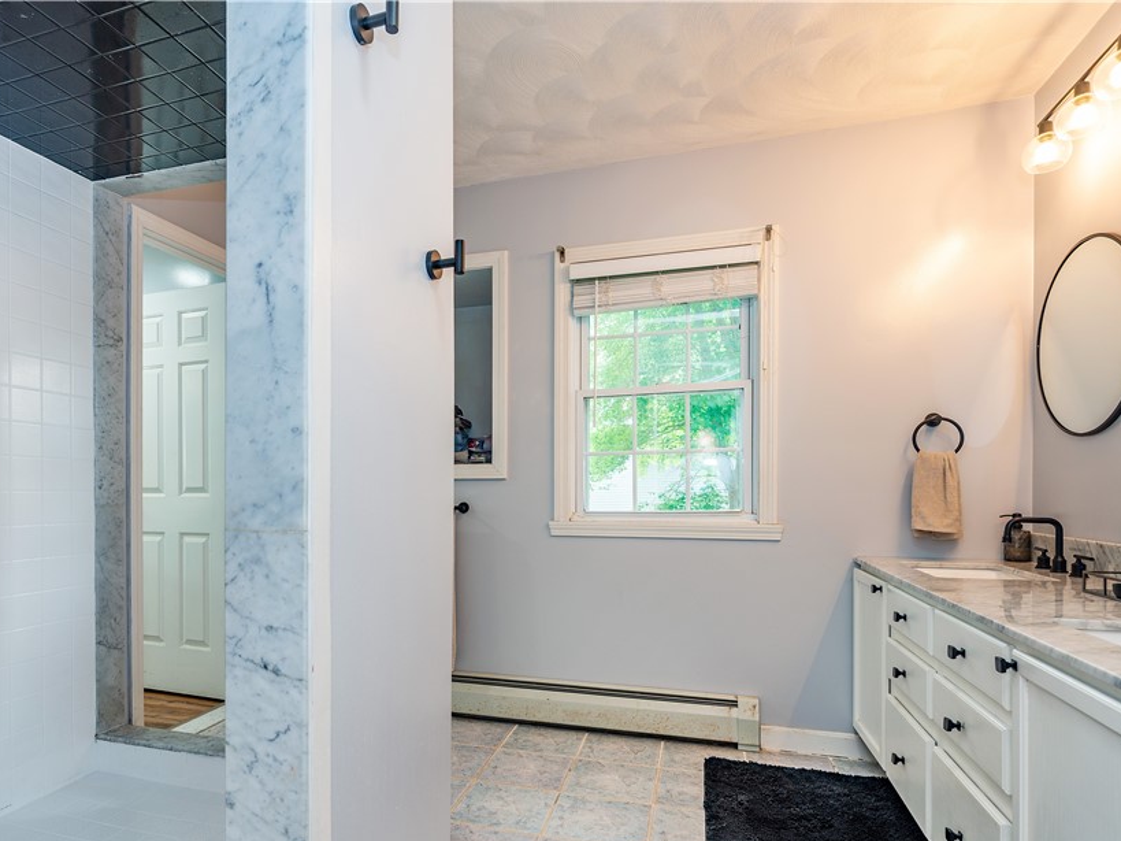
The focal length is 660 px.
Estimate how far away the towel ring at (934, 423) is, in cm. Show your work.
Opposite edges: (911, 435), (965, 435)
True size ≈ 20.1 cm
Apparent size = 965 − 911 = 54 px
Depth = focal length × true size / apparent size = 660 × 20.1 / 54 = 245.7 cm
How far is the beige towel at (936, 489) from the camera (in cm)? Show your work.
Opposite edges: (936, 451), (936, 536)
True size ≈ 31.1 cm
Apparent size = 536 − 451 = 85 px
Depth = focal length × true size / apparent size = 660 × 31.1 / 85 = 241.5 cm
